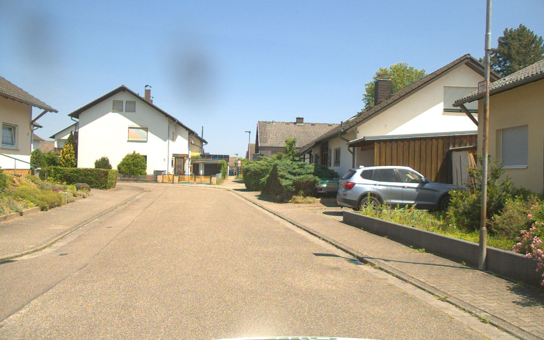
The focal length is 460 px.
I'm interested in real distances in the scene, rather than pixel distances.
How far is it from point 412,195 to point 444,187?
1164 millimetres

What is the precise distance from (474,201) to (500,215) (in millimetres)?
1674

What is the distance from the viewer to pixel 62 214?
14.4 m

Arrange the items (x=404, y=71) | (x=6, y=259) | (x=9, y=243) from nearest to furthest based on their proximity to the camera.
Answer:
(x=6, y=259) → (x=9, y=243) → (x=404, y=71)

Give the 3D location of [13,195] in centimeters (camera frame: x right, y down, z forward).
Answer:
(-841, 85, 1461)

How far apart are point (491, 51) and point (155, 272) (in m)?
6.22

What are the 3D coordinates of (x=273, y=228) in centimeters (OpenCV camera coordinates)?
(-9, 159, 1254)

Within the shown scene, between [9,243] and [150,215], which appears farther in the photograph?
[150,215]

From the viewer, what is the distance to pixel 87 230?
1162 cm

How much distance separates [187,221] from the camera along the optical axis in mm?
13433

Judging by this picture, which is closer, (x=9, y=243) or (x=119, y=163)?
(x=9, y=243)

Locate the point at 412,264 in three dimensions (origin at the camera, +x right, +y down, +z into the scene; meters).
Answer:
(2.35, 1.60, 7.87)

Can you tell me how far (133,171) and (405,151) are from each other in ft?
107

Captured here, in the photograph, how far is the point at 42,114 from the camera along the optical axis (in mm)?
22954

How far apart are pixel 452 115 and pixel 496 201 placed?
1293cm

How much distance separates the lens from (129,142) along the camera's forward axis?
48.0 metres

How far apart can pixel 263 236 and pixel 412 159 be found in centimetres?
1019

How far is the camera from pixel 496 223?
9.18 metres

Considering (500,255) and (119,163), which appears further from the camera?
(119,163)

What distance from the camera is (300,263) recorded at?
7.72 metres

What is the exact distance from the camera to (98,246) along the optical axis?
9.03 meters

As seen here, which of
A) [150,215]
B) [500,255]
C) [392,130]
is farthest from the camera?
[392,130]

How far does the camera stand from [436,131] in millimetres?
22534
